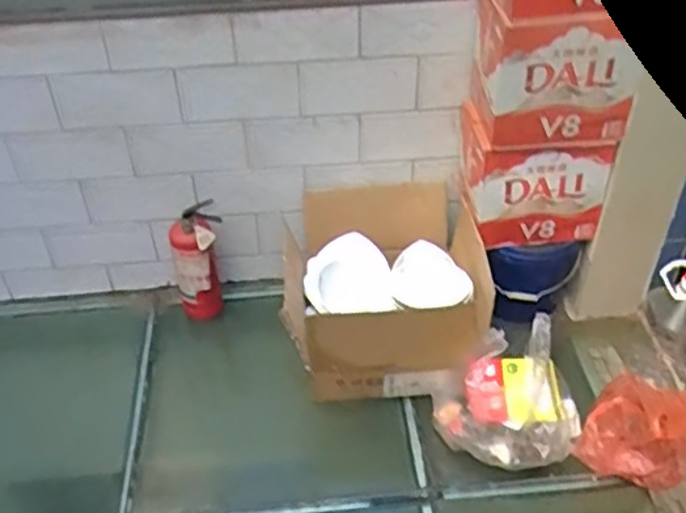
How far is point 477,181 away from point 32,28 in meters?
1.081

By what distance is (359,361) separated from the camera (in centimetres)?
174.1

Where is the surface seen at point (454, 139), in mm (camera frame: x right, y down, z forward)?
(290, -304, 1898)

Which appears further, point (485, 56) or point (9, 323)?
point (9, 323)

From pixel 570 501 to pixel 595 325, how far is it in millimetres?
488

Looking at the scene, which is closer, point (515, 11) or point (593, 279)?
point (515, 11)

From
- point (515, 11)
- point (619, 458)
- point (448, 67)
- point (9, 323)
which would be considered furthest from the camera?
point (9, 323)

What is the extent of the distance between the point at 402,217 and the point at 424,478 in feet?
2.255

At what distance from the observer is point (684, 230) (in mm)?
1853

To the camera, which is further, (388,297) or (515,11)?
(388,297)

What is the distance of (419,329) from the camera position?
1691 millimetres

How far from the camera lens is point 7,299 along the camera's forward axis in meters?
2.078

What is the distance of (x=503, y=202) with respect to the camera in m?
1.753

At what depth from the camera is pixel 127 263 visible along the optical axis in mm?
2054

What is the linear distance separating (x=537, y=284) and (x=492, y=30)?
0.686m

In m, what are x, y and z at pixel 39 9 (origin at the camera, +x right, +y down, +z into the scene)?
(-0.649, -0.529, 1.568)

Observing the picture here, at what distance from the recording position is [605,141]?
1672 millimetres

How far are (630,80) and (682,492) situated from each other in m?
0.908

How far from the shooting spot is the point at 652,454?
159.7 centimetres

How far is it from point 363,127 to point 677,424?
3.254 feet

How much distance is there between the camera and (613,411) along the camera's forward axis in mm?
1567

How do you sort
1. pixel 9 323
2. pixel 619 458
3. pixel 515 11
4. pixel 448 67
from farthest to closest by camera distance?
pixel 9 323, pixel 448 67, pixel 619 458, pixel 515 11

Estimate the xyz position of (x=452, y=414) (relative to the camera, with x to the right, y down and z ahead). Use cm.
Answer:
(25.6, 36.9, 171.1)
